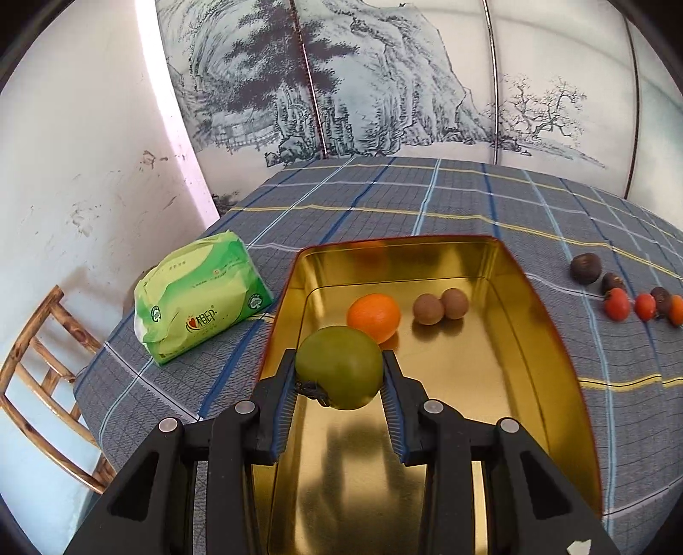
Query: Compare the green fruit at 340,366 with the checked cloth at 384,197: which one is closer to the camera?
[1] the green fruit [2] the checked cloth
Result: [1] the green fruit
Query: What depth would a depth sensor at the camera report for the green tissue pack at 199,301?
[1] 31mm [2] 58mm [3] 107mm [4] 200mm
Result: [4] 200mm
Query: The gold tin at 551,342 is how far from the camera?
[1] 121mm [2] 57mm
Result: [1] 121mm
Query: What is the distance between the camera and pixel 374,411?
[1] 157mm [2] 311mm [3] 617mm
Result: [1] 157mm
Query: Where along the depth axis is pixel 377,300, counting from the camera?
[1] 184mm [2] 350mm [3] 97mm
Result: [1] 184mm
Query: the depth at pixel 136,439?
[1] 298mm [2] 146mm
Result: [2] 146mm
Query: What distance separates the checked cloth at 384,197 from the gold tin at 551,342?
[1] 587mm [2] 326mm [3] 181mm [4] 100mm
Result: [2] 326mm
